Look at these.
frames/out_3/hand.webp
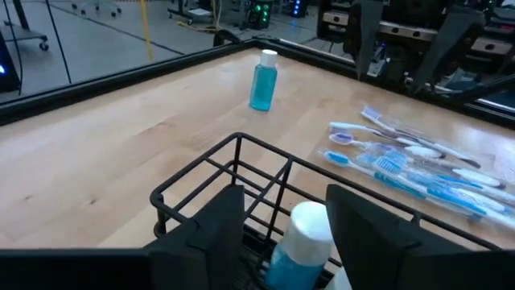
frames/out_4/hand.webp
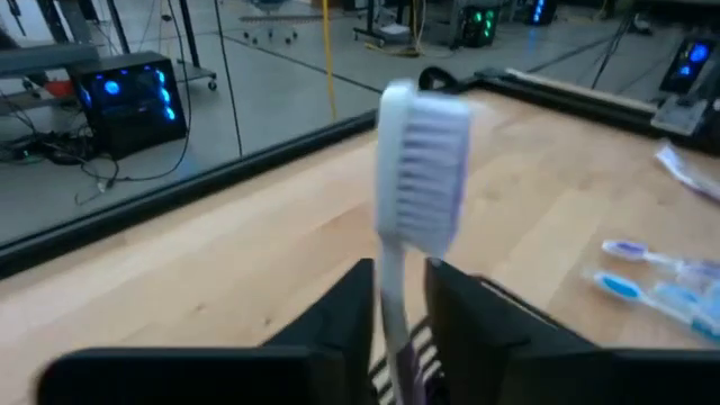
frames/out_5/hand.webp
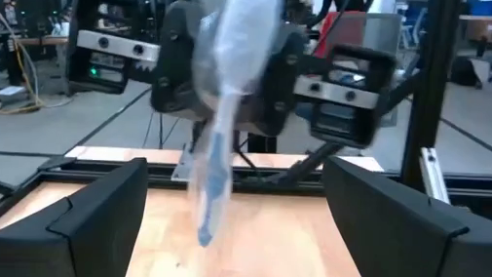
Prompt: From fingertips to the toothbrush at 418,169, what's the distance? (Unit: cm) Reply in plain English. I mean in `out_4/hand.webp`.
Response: The straight-line distance between the gripper tips and the toothbrush at 418,169 is 3.6 cm.

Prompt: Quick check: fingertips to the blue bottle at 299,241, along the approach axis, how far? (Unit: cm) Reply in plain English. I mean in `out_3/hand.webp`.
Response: The remaining forward travel before the fingers are even with the blue bottle at 299,241 is 1.2 cm.

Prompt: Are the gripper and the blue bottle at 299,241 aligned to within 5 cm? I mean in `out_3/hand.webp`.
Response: yes

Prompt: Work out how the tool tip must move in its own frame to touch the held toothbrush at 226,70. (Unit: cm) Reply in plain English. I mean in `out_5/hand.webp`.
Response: Getting the fingertips onto the held toothbrush at 226,70 requires moving 0.3 cm left, 3.2 cm up and 1.0 cm forward.

